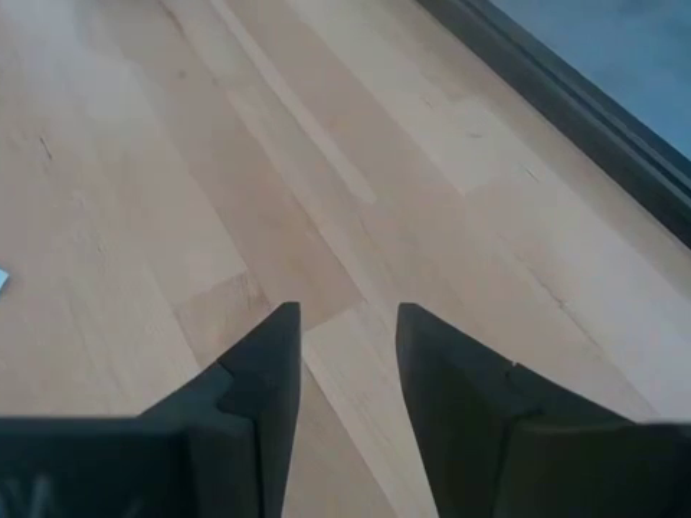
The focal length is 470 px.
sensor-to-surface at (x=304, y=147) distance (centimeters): 31.1
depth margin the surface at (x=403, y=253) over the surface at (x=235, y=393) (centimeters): 21.5
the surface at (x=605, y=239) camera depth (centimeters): 30.5
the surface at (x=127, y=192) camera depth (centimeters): 27.6
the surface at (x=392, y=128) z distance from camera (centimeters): 33.0
